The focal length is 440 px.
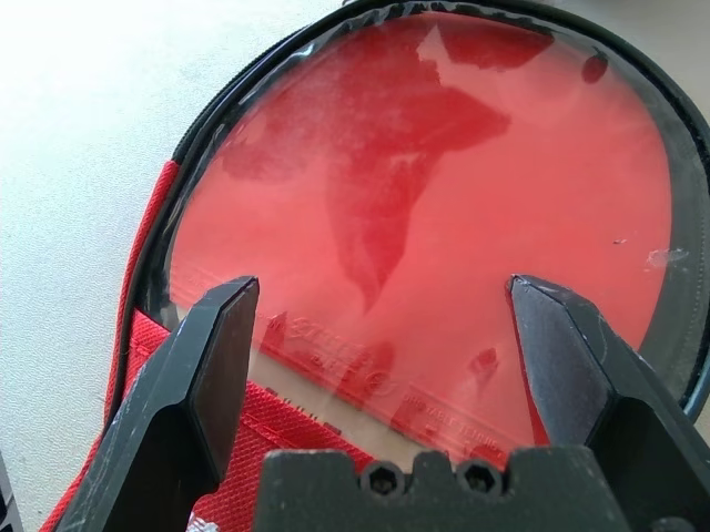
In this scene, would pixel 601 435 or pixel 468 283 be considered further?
pixel 468 283

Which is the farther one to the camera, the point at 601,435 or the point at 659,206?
the point at 659,206

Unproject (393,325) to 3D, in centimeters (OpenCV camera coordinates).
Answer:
(1.4, 1.8, 13.6)

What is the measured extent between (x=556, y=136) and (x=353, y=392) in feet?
0.354

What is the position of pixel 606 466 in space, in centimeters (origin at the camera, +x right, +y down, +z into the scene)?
(4.9, 3.8, 8.2)

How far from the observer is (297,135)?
0.159 metres

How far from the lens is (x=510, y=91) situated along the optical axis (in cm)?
15.3

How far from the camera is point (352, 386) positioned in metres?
0.132

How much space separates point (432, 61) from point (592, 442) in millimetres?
137

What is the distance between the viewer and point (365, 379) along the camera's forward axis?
13.2cm

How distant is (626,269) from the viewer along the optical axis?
130 mm

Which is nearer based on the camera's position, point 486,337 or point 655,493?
point 655,493

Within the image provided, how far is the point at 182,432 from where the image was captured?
77 millimetres

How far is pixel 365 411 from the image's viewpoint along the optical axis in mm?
130

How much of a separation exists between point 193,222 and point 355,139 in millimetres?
64

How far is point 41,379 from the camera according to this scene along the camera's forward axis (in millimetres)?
156

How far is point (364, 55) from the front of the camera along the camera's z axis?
0.544 feet

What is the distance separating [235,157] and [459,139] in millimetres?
80

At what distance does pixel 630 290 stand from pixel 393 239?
0.073m

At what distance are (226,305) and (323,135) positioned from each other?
82 mm

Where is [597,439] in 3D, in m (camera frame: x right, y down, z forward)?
(0.046, 0.032, 0.081)
